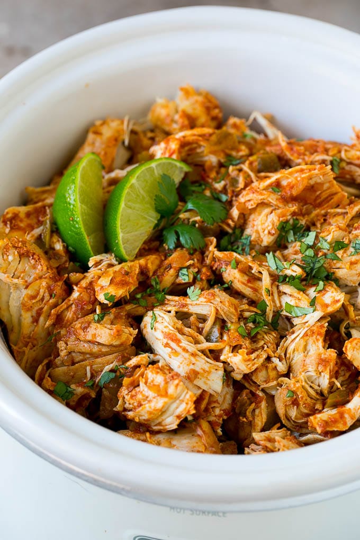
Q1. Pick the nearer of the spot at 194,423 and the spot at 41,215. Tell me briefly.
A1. The spot at 194,423 is in front.

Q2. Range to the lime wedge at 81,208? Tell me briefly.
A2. Roughly 17.5 inches from the viewpoint.

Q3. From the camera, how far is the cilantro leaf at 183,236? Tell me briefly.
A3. About 17.5 inches.

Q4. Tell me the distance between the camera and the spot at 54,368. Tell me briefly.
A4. It's roughly 16.2 inches from the lens.

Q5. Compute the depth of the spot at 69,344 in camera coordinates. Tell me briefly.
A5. Roughly 16.2 inches.

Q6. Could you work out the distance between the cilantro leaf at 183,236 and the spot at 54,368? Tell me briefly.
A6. Around 3.6 inches, point to point.

